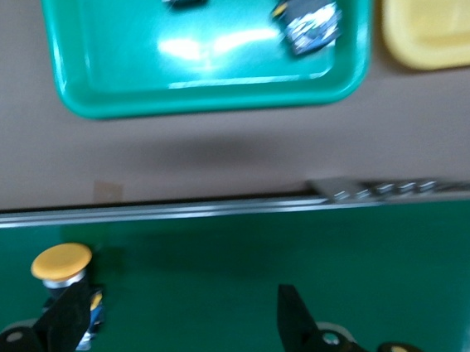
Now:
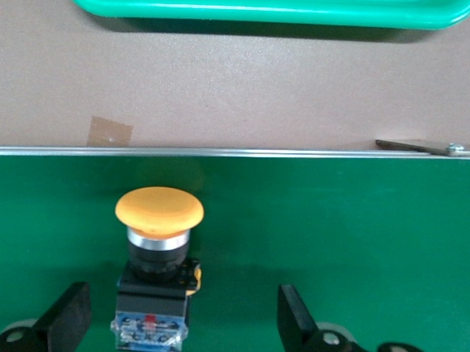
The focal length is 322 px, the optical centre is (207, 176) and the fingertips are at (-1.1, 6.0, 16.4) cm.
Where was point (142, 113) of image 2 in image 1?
[130, 176]
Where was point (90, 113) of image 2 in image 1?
[92, 179]
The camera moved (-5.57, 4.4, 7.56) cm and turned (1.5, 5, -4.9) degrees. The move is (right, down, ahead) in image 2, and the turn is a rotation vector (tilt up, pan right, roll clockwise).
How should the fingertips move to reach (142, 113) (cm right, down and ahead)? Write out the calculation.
Same point in image 1: (130, 176)
Lens distortion: small
Corrected for the turn = (130, 176) rotated by (-1.5, -5, 4.9) degrees = (100, 177)
Parallax in y = 177 - 113 = 64 px
Pixels from centre = 177 - 176 = 1 px
Depth = (focal length * move down - pixels from centre * move ahead) / parallax = (322 * 4.4 - 1 * 7.56) / 64 = (1416.8 - 7.56) / 64 = 1409.24 / 64 = 22.0 cm
Right of the camera = (x - centre x) * depth / focal length = (142 - 207) * 22.0 / 322 = -4.4 cm
Down from the camera = (y - centre y) * depth / focal length = (113 - 176) * 22.0 / 322 = -4.3 cm
From the fingertips = (right, down, depth) - fingertips = (-4.4, -4.3, 22.0) - (-1.1, 6.0, 16.4) = (-3.3, -10.3, 5.6) cm
Would the fingertips close on that exact spot? no
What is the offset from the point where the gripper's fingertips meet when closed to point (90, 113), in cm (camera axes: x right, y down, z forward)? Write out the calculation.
Same point in image 1: (92, 179)
Lens distortion: small
Corrected for the turn = (92, 179) rotated by (-1.5, -5, 4.9) degrees = (59, 176)
Parallax in y = 176 - 113 = 63 px
Pixels from centre = 176 - 176 = 0 px
Depth = (focal length * move down - pixels from centre * move ahead) / parallax = (322 * 4.4 - 0 * 7.56) / 63 = (1416.8 - 0) / 63 = 1416.8 / 63 = 22.5 cm
Right of the camera = (x - centre x) * depth / focal length = (90 - 207) * 22.5 / 322 = -8.2 cm
Down from the camera = (y - centre y) * depth / focal length = (113 - 176) * 22.5 / 322 = -4.4 cm
From the fingertips = (right, down, depth) - fingertips = (-8.2, -4.4, 22.5) - (-1.1, 6.0, 16.4) = (-7.1, -10.4, 6.1) cm
Would the fingertips close on that exact spot? no
